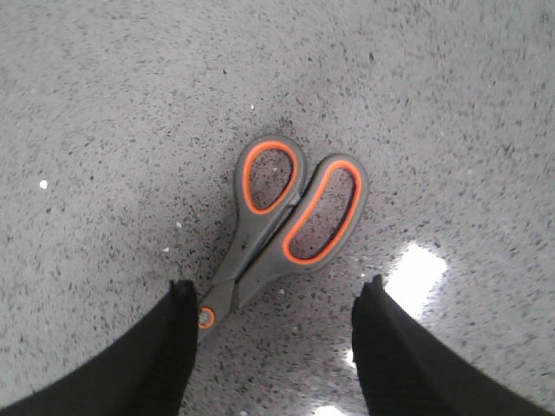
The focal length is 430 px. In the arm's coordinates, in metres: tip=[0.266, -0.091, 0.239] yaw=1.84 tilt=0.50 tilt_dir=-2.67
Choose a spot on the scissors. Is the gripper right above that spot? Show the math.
Scissors: at (258, 257)
Going straight down, the gripper lands at: (295, 279)
Error right in the picture ~ -0.021 m
Error up in the picture ~ 0.012 m
Picture right, in the arm's axes = (cos(yaw), sin(yaw)) = (cos(1.84), sin(1.84)) = (-0.266, 0.964)
Picture up, in the arm's axes = (-sin(yaw), cos(yaw)) = (-0.964, -0.266)
Move = error right * picture right + error up * picture up = -0.021 * (-0.266, 0.964) + 0.012 * (-0.964, -0.266) = (-0.006, -0.023) m
New position = tip + move = (0.266, -0.091) + (-0.006, -0.023) = (0.260, -0.114) m
Length of the move = sqrt((-0.006)**2 + (-0.023)**2) = 0.024 m
Lined up (within 0.02 m)? 0.024 >= 0.02, so no
